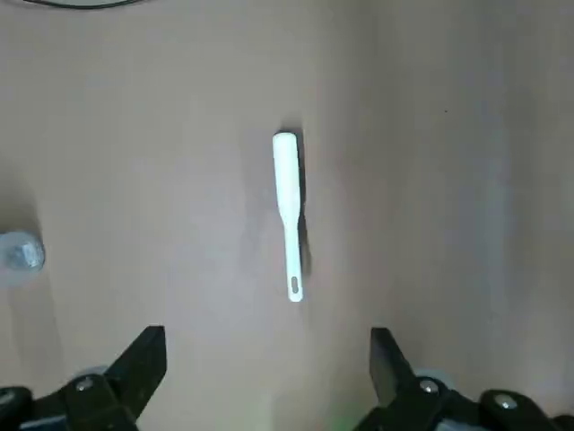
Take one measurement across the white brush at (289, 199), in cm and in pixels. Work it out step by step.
Physical size ≈ 27.6 cm
Opposite edges: (284, 132), (297, 301)
Size in pixels = √((297 − 284)² + (301 − 132)²) = 169 px
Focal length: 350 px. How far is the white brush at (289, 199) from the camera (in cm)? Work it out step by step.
Distance = focal length × physical size ÷ size in pixels = 350 × 27.6 ÷ 169 = 57.2 cm
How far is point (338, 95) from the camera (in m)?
0.596
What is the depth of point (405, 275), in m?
0.649
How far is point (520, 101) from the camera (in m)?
0.594
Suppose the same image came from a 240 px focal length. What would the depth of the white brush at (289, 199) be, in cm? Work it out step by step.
Distance = focal length × physical size ÷ size in pixels = 240 × 27.6 ÷ 169 = 39.2 cm
